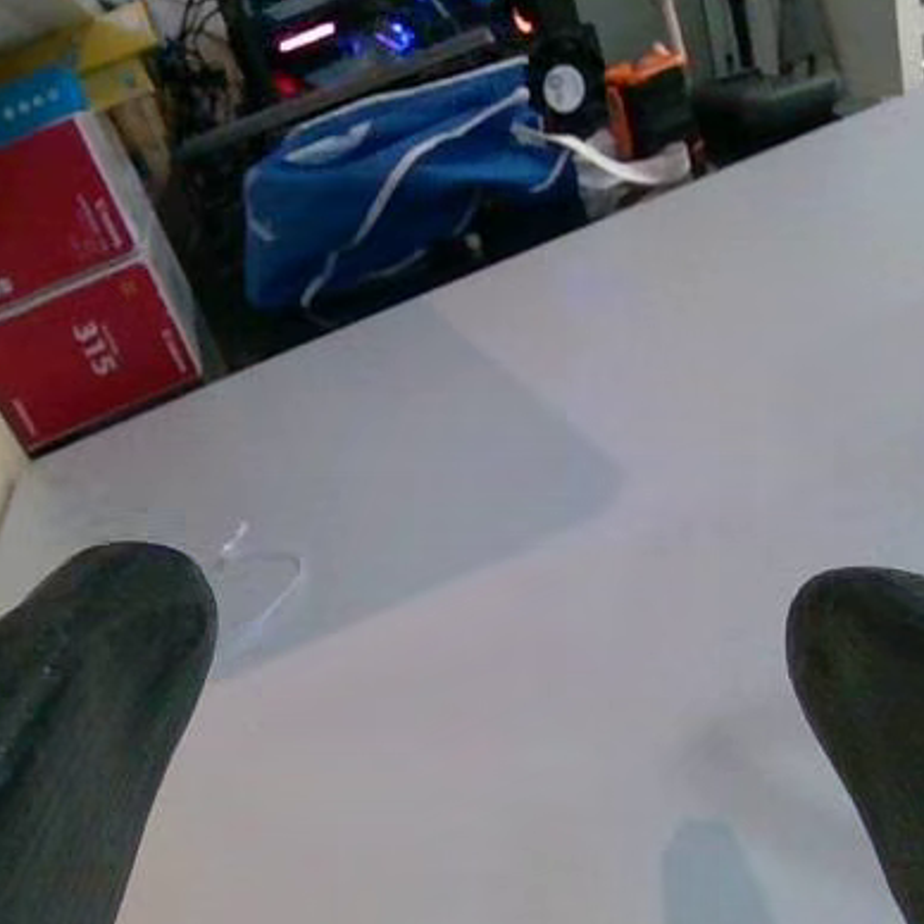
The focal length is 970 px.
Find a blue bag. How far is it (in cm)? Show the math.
Position in the image: (379, 179)
Endpoints: (245, 242), (538, 117)
Span in pixels = √((538 - 245)² + (242 - 117)²) = 319 px
Actual span ≈ 27.3 cm
Depth = focal length × actual span / span in pixels = 970 × 27.3 / 319 = 83.0 cm
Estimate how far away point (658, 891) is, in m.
0.237
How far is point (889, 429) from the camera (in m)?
0.370
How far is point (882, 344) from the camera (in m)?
0.428
